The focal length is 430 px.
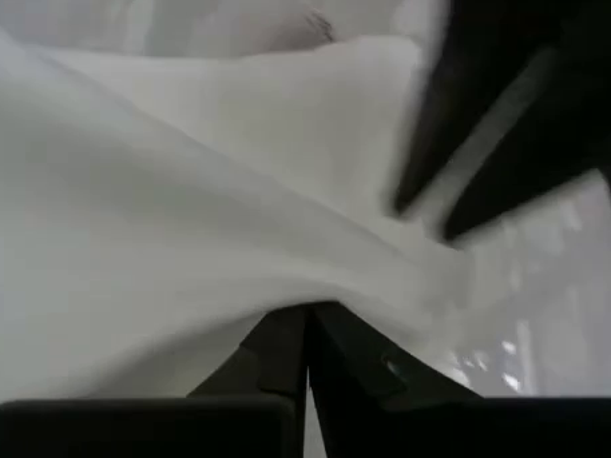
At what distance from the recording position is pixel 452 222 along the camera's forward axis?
0.429ft

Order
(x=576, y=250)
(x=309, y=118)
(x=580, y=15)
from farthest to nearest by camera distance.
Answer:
1. (x=576, y=250)
2. (x=309, y=118)
3. (x=580, y=15)

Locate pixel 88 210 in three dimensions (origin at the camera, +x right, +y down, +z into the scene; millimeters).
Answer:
(-65, -6, 124)

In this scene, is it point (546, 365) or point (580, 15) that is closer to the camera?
point (580, 15)

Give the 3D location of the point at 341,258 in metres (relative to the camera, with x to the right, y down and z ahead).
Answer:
(0.014, 0.012, 0.171)

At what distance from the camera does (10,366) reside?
0.323 ft

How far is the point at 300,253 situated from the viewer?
6.37 inches

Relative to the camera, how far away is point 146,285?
0.12 m

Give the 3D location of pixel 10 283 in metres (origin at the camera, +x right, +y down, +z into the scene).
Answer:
(-0.078, 0.014, 0.106)

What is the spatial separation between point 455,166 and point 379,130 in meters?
0.09

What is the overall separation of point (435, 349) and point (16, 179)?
0.526 feet

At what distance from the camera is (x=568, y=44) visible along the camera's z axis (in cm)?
9.8

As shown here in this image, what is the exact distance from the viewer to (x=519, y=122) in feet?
0.36

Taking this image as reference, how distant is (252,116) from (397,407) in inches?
5.73

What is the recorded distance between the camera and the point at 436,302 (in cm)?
19.0

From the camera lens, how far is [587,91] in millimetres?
103

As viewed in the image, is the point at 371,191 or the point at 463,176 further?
the point at 371,191

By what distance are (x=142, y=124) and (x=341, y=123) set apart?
0.308 feet

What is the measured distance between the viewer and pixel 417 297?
0.18 m

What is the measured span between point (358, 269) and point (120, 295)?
3.61 inches

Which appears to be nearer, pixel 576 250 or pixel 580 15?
pixel 580 15

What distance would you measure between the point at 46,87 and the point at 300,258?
0.10 m

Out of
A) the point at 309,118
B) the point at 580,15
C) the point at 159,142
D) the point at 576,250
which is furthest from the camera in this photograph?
the point at 576,250
